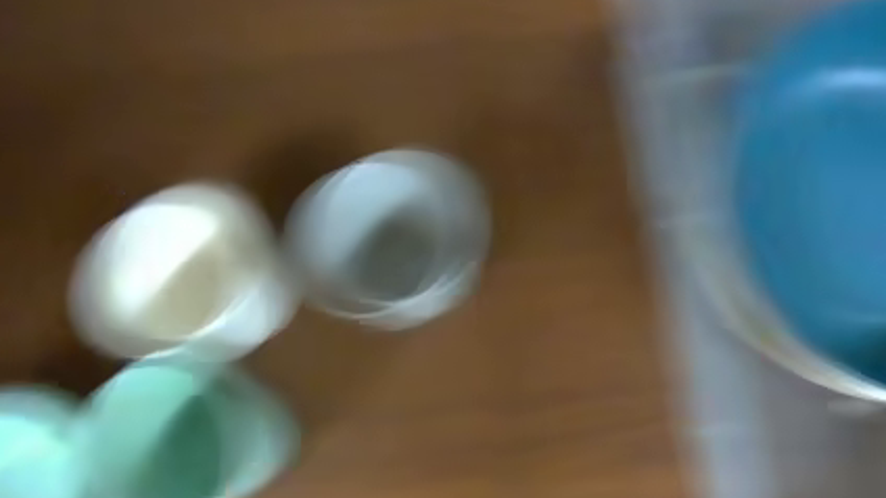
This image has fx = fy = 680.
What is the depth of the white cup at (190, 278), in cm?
40.6
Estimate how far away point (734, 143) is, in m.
0.372
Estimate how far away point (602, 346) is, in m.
0.388
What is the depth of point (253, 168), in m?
0.426
